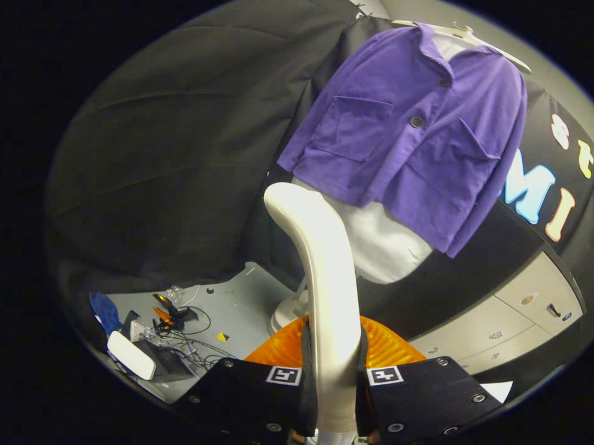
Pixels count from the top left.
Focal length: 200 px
<question>Report the depth value at the garment steamer @ x=319, y=285.</question>
<answer>roughly 0.111 m</answer>
<question>How much larger is the depth of the spot at pixel x=247, y=298 than that of the purple jacket @ x=410, y=142?</question>
<answer>roughly 0.833 m</answer>
<question>Find the depth of the spot at pixel x=387, y=211.</question>
<answer>roughly 0.312 m</answer>
<question>How far into the scene is the spot at pixel x=224, y=259, counting from the camera?</question>
<answer>roughly 1.049 m</answer>
<question>Along the viewing direction, how far away is the white garment @ x=385, y=247?</question>
<answer>roughly 0.325 m</answer>
<question>The spot at pixel x=241, y=163 closer than the spot at pixel x=210, y=122? Answer yes or no.</question>
<answer>no</answer>
<question>If I'm looking through this camera, how far away is the spot at pixel x=251, y=303?</question>
<answer>roughly 1.051 m</answer>
